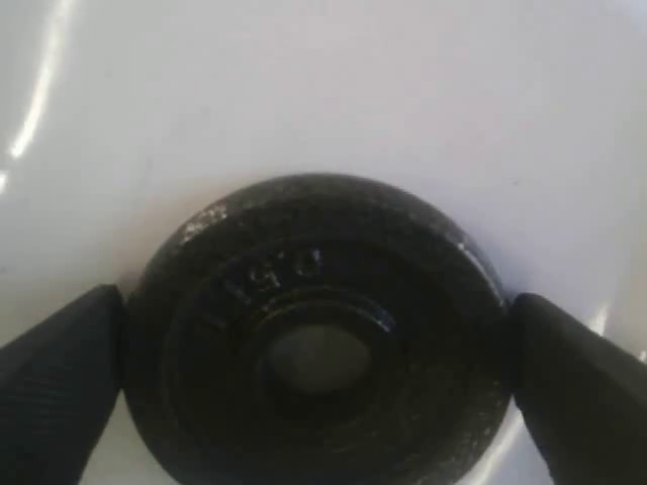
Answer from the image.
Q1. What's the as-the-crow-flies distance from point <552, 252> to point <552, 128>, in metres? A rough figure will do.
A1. Just about 0.03m.

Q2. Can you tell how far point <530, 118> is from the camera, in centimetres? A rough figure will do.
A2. It's about 11cm away.

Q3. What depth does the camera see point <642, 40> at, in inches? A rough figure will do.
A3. Close to 4in.

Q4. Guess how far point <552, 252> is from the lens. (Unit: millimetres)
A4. It's roughly 113mm from the lens.

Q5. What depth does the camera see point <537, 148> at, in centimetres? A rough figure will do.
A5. Estimated at 11cm.

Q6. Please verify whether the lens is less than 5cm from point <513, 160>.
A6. no

